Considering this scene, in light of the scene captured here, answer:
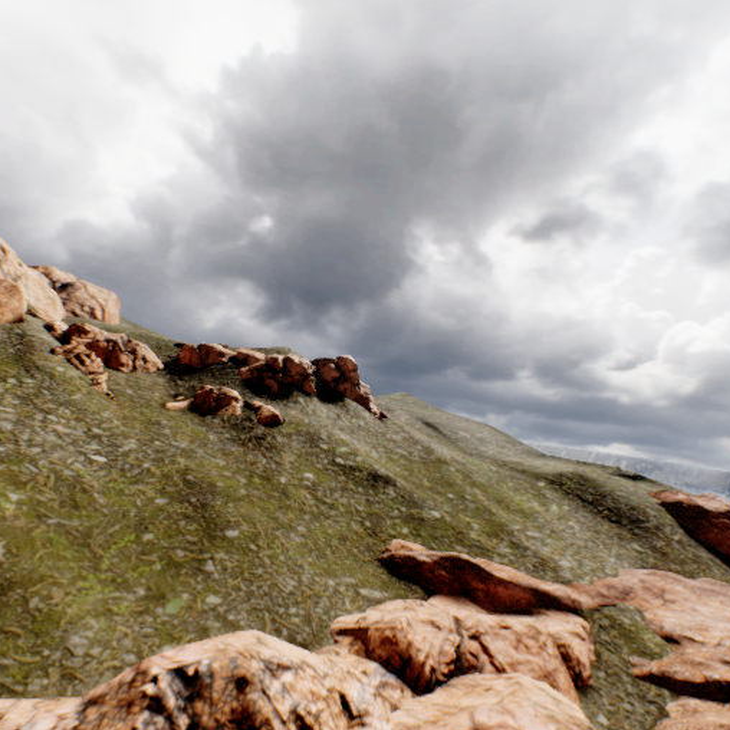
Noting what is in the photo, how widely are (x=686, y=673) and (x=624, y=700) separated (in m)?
6.00

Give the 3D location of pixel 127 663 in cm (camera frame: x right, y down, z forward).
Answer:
(-1269, 1595, 2416)

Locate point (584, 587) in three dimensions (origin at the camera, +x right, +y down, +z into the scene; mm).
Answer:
(20682, 21125, 43794)

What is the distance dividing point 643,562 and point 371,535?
3385cm

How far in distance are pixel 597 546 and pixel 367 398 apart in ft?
129

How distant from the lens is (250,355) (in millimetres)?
70672

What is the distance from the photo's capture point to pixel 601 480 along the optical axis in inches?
2900

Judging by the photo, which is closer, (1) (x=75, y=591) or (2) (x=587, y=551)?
(1) (x=75, y=591)

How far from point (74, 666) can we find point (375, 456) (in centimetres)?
4142

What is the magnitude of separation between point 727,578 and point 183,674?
212 ft

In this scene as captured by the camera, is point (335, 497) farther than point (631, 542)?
No

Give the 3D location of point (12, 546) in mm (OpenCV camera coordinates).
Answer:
(-22118, 11463, 28297)

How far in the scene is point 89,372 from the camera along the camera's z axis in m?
54.6

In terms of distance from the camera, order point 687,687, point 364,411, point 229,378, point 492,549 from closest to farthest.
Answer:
point 687,687 < point 492,549 < point 229,378 < point 364,411

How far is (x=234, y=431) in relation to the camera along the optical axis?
55027 millimetres

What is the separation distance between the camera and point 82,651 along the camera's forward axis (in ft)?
78.4

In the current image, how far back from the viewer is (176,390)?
62912 mm

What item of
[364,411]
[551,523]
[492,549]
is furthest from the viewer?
[364,411]

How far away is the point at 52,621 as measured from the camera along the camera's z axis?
81.5 feet

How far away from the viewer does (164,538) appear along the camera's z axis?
113 ft

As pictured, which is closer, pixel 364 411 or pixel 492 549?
pixel 492 549

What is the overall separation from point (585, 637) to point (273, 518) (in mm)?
27158

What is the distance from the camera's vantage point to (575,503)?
214 ft
